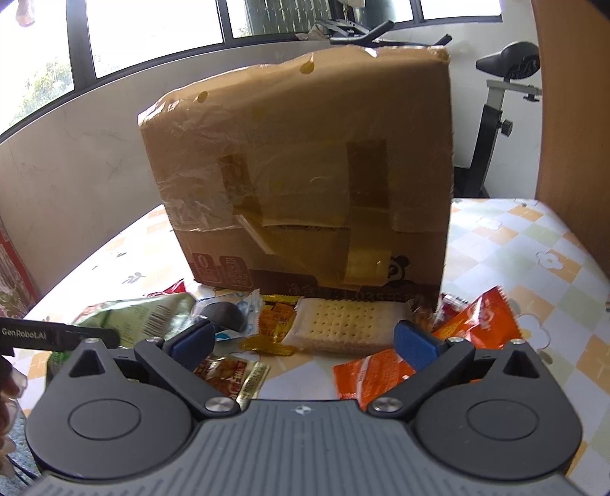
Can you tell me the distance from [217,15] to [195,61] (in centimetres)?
38.2

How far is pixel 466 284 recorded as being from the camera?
267 millimetres

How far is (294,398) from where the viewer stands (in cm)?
20.3

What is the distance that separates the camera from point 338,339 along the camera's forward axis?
0.225m

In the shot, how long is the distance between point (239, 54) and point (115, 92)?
58.6cm

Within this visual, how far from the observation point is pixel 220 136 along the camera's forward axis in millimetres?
212

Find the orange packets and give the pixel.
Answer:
[469,332]

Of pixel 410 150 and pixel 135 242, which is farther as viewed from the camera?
pixel 135 242

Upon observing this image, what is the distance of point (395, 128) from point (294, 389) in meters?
0.207

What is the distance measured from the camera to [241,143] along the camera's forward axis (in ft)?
0.693

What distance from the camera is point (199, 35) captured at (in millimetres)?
1048

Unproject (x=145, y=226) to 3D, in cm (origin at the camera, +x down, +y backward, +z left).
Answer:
(-6.0, -58.2, 36.3)

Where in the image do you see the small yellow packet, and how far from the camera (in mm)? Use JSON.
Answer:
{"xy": [276, 321], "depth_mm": 261}

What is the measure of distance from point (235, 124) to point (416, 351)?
0.196m

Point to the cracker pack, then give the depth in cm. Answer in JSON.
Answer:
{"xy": [343, 324], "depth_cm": 23.5}

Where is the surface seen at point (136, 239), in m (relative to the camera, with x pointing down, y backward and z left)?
(-0.029, -0.528, 0.354)

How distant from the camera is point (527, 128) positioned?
2.435ft

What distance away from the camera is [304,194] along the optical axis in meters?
0.219

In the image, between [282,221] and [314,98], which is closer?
[314,98]

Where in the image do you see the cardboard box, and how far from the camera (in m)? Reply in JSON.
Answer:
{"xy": [305, 179], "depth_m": 0.211}

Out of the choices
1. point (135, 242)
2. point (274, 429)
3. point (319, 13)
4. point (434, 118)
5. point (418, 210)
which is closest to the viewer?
point (274, 429)
